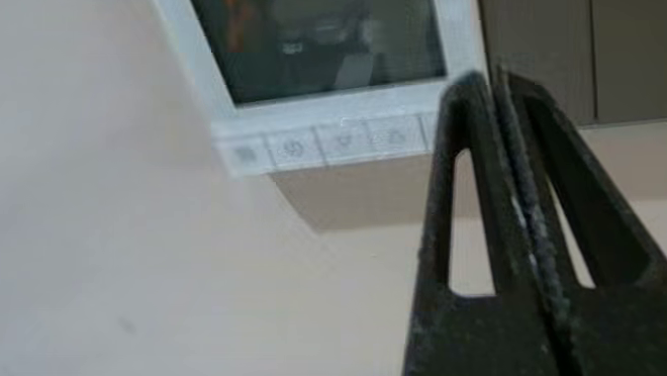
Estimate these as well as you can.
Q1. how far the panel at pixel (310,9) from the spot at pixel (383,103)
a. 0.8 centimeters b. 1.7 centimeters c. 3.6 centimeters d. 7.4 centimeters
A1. c.

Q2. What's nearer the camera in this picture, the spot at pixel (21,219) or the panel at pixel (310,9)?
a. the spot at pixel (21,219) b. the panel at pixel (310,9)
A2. b.

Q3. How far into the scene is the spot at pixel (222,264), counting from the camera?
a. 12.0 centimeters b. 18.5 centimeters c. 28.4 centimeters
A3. c.

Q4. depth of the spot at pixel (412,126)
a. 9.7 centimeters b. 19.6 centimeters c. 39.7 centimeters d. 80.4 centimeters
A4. b.

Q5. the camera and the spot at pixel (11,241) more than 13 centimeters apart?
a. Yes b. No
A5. a.

